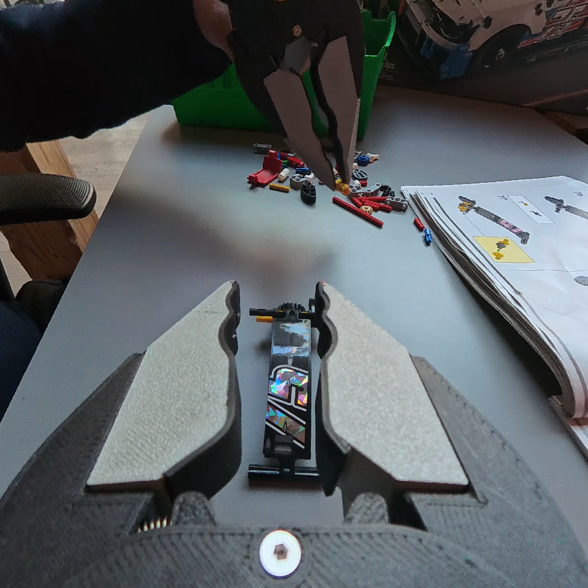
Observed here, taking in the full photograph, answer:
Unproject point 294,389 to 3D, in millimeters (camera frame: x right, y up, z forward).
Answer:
(0, -54, 186)

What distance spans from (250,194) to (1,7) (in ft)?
0.842

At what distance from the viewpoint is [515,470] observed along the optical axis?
6.5cm

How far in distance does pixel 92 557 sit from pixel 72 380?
0.645 ft

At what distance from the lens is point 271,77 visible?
25.2 centimetres

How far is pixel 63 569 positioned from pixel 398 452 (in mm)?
60

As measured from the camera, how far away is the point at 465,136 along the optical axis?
486mm

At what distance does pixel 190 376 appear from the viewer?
3.30 inches

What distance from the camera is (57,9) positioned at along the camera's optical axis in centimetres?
28.7

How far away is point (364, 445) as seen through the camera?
68mm

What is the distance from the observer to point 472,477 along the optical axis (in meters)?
0.063

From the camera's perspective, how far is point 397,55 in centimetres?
60.3

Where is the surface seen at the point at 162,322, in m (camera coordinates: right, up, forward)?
(-0.097, -0.023, 0.245)

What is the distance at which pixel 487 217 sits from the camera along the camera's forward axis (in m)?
0.334

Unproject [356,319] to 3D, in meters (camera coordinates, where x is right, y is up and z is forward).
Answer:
(0.020, -0.009, 0.110)
